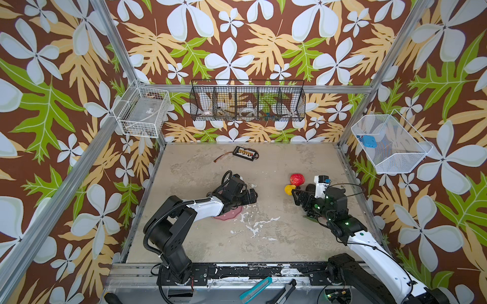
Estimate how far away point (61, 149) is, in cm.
55.2
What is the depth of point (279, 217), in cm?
91.4
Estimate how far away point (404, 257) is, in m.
0.775
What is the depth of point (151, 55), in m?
0.837
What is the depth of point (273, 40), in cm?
78.9
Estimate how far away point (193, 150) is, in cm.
119.9
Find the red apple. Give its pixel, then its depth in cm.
(298, 179), 98.1 cm
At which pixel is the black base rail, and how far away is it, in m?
(257, 273), 0.767 m
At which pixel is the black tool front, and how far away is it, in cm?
(288, 288), 72.1 cm
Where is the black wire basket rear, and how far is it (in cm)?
(214, 100), 97.2 cm
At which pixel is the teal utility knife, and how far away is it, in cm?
(251, 293), 71.2 cm
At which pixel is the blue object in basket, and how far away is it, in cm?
(368, 141), 87.2 cm
